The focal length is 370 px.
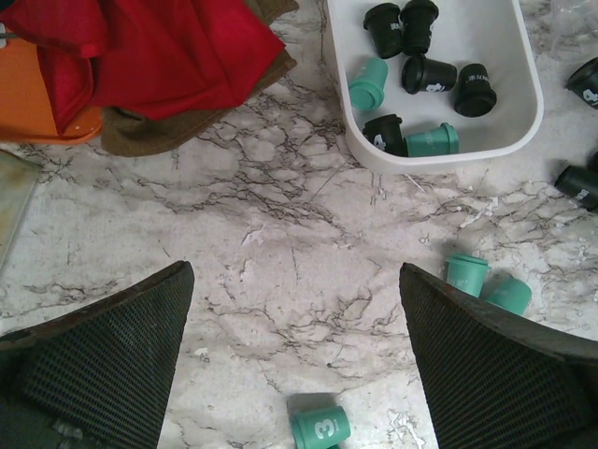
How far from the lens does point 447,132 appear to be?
1.046 ft

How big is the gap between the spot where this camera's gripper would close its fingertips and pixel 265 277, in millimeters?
181

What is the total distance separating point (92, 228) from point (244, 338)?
0.171m

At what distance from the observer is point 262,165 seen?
34.7cm

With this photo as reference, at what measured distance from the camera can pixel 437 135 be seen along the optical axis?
0.321 metres

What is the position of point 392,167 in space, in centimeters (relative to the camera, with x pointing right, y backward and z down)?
(7.8, -30.2, -4.8)

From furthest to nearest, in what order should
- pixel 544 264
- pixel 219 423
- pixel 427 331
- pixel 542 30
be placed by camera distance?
pixel 542 30, pixel 544 264, pixel 219 423, pixel 427 331

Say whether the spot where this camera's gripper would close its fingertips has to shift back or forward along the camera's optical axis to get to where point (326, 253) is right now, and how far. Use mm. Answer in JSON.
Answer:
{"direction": "forward", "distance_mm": 182}

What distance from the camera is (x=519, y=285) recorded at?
30.7cm

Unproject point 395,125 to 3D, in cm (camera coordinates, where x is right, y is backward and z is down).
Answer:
(8.6, -32.4, -8.9)

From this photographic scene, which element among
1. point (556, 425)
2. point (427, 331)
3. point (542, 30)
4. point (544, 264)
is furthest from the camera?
point (542, 30)

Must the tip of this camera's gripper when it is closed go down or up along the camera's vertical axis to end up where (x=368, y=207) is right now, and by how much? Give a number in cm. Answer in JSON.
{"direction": "up", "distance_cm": 3.5}

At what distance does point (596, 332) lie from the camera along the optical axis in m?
0.323

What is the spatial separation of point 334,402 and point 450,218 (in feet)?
0.639

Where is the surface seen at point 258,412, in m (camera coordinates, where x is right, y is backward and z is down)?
(-0.034, -0.306, 0.156)

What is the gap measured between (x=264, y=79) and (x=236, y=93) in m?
0.033

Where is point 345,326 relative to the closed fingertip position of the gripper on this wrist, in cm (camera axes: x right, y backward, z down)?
(4.7, -17.1, 7.0)

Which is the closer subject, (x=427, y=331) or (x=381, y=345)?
(x=427, y=331)

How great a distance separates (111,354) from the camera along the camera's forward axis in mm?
86

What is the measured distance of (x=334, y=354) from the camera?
0.316 m

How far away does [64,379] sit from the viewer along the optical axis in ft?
0.225

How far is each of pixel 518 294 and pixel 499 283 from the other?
0.017m

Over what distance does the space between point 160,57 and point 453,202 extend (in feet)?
0.922

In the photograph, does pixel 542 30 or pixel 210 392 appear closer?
pixel 210 392

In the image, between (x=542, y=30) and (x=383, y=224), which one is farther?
(x=542, y=30)

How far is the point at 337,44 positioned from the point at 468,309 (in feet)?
0.876

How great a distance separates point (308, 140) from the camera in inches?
13.88
